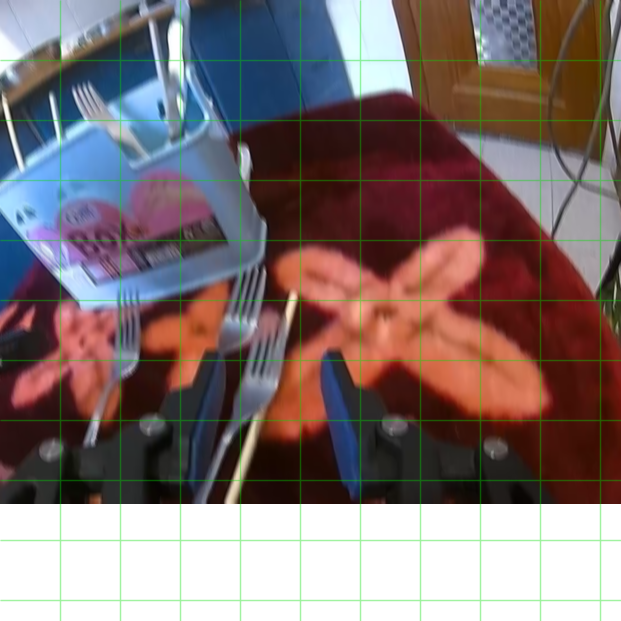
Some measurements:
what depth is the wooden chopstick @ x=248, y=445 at Around 14.0 cm
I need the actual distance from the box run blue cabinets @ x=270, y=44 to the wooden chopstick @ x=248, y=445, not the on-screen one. Around 118.5 cm
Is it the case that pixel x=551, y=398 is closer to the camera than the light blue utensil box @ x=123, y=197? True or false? True
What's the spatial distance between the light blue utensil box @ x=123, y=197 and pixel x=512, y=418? Around 24.2 cm
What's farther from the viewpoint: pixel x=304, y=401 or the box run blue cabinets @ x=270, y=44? The box run blue cabinets @ x=270, y=44
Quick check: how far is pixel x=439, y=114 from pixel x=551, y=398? Around 150.3 cm
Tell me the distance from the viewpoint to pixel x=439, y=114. Around 137.6 cm
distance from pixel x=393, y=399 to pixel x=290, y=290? Around 10.1 cm
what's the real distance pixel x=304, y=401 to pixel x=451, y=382 Around 7.0 cm
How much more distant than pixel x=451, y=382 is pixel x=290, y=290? Around 7.9 cm
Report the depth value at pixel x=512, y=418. Around 11.8 cm
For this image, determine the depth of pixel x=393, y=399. Around 14.3 cm
